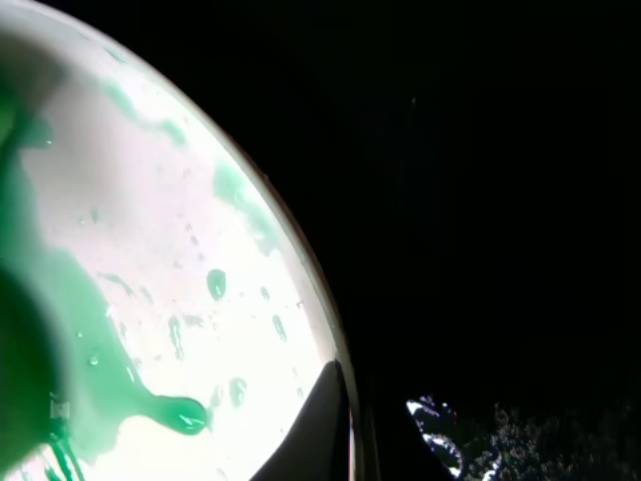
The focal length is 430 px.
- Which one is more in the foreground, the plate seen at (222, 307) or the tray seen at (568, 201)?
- The tray
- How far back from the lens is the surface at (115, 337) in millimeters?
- About 129 mm
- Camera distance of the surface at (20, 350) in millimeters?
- About 135 mm
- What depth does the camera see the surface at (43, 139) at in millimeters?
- About 124 mm
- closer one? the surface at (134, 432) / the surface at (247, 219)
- The surface at (247, 219)
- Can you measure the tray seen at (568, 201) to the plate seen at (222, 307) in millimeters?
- About 85 mm
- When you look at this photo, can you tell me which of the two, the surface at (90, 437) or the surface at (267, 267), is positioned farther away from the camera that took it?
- The surface at (90, 437)
